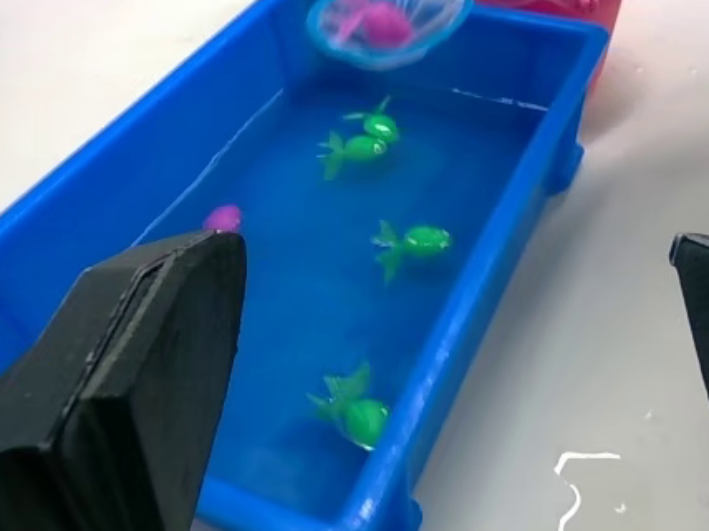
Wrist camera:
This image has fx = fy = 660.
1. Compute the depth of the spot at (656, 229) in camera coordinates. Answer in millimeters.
311 mm.
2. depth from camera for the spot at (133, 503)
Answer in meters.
0.067 m.
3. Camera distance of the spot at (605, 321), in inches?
10.8 in.
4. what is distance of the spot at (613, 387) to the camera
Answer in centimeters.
25.1 cm.
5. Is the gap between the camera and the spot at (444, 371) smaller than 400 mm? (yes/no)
Yes.
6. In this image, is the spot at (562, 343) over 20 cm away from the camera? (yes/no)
Yes.
